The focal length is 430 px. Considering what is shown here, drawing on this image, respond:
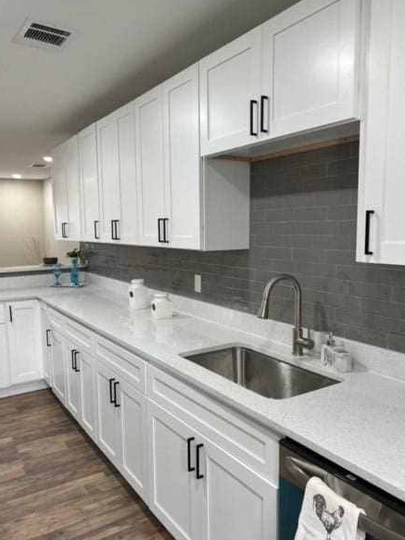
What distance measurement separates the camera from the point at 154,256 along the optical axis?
131 inches

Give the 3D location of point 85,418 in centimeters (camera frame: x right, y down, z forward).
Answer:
(-81, 102, 294)

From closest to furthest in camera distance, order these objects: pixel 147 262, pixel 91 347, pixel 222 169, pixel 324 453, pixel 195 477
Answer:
pixel 324 453 < pixel 195 477 < pixel 222 169 < pixel 91 347 < pixel 147 262

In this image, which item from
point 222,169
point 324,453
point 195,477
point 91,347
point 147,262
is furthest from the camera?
point 147,262

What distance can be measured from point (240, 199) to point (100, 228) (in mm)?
1478

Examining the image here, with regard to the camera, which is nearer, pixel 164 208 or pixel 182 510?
pixel 182 510

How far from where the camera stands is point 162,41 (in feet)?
7.53

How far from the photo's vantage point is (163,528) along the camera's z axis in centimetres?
216

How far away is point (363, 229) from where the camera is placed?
4.38 ft

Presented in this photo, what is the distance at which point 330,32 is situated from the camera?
141 cm

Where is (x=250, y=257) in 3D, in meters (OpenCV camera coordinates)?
(0.27, -0.07, 2.36)

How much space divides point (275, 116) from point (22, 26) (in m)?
1.41

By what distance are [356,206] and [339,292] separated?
14.7 inches

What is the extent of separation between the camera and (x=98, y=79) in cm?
286

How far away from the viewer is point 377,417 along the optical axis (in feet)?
4.38

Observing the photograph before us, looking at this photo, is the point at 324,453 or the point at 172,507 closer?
the point at 324,453

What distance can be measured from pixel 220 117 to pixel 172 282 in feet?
4.64

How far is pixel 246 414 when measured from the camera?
1425 millimetres

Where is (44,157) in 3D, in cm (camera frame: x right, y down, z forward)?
(-220, -155, 594)

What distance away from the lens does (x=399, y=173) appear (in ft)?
4.08

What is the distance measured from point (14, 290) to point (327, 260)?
3.32 meters

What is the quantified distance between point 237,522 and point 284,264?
1.15 m

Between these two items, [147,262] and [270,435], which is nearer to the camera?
[270,435]
